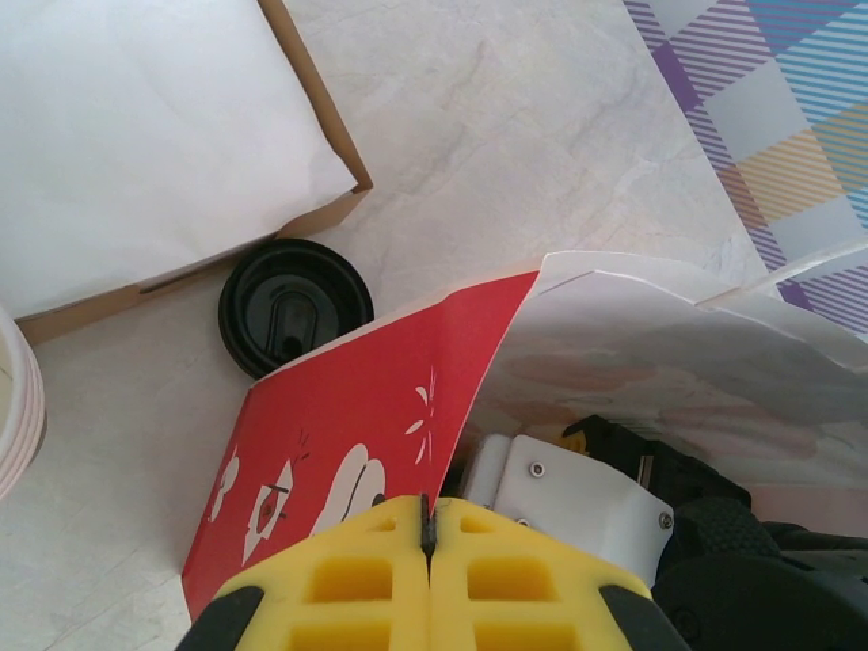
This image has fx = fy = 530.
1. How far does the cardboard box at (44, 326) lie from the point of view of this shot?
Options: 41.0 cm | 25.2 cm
25.2 cm
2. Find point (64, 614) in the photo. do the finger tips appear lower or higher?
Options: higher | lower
higher
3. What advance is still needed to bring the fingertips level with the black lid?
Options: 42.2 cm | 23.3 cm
23.3 cm
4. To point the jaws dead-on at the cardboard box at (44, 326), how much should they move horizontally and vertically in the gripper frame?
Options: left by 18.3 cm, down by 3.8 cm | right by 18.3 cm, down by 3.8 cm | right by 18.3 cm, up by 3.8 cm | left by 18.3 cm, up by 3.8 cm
left by 18.3 cm, down by 3.8 cm
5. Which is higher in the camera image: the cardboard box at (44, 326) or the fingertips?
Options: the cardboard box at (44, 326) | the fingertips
the cardboard box at (44, 326)
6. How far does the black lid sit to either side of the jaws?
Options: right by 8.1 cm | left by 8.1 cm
left by 8.1 cm
